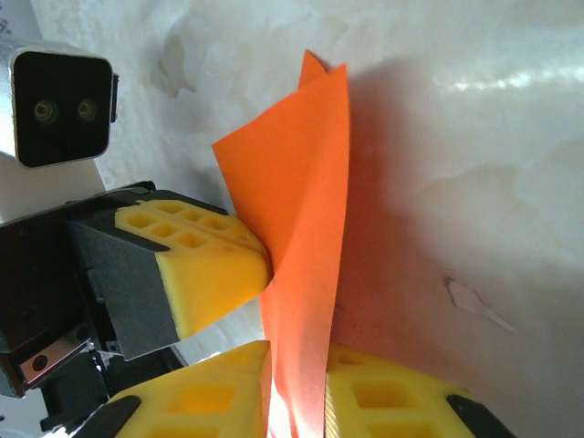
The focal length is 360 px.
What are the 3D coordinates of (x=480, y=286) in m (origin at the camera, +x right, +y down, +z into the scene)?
(0.040, 0.013, 0.075)

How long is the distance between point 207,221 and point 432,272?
98 mm

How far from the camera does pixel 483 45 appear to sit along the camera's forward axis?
0.198ft

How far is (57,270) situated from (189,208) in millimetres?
56

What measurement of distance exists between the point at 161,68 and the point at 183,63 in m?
0.031

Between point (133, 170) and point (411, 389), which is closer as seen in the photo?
point (411, 389)

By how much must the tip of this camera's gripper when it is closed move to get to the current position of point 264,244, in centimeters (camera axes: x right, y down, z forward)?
(-1.1, -2.7, 4.6)

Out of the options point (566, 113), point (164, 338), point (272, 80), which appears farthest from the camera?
point (164, 338)

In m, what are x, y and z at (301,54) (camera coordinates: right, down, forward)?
(0.003, -0.046, 0.097)

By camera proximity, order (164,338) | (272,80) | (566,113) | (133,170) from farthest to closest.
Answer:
(133,170)
(164,338)
(272,80)
(566,113)

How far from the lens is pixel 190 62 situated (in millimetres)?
154

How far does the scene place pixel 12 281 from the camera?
0.406 feet

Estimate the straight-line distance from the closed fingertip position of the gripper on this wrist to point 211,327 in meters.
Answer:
0.181

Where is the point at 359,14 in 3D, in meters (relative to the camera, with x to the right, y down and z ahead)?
(0.015, -0.046, 0.078)

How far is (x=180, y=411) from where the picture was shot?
0.213ft

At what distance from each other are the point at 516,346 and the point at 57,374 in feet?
1.585

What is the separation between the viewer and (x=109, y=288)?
0.135 metres

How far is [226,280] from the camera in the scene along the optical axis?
0.130m

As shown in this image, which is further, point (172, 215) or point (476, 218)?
point (172, 215)

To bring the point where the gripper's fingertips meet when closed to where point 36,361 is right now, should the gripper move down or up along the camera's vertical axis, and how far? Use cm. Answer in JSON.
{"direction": "down", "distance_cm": 1.9}

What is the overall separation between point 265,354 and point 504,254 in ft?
0.177

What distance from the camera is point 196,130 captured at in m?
0.170

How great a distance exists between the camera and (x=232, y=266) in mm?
130

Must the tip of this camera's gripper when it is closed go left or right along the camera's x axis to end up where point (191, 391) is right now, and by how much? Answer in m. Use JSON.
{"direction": "left", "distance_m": 0.020}

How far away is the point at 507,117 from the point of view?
0.061 meters

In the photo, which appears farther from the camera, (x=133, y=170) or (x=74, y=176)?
(x=133, y=170)
